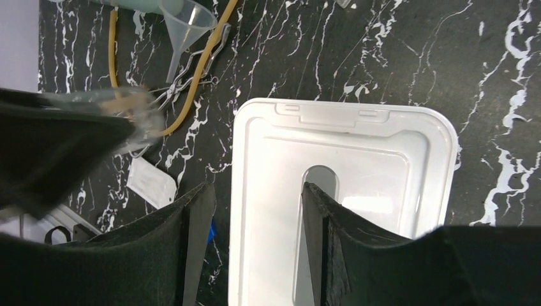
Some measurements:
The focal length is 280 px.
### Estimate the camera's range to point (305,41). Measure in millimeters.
275

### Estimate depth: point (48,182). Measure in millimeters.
162

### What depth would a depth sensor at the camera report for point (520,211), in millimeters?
216

